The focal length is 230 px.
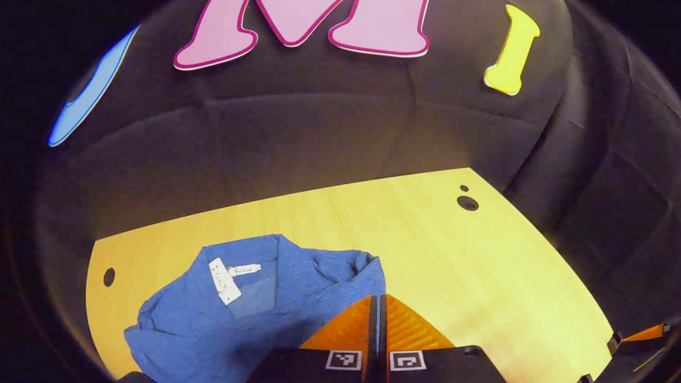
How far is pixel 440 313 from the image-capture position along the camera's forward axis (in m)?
0.25

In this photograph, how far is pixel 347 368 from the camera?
0.06 m

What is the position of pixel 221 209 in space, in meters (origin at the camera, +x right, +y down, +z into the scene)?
(-0.236, 0.033, 0.404)

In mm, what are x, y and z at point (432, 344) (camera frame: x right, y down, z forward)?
(37, 74, 70)

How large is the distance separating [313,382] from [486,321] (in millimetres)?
319

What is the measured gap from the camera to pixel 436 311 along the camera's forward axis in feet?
0.84

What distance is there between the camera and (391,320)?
97 mm

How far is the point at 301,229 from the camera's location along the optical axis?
0.38 m

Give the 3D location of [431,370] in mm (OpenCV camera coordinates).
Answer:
(28, 68, 49)

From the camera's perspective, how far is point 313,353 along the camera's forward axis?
66 millimetres

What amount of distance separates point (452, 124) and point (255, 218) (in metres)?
0.41

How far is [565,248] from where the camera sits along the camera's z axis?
1.381 ft

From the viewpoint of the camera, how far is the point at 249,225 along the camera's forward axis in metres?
0.38

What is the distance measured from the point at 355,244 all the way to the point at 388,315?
264mm

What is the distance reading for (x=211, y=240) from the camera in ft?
1.14
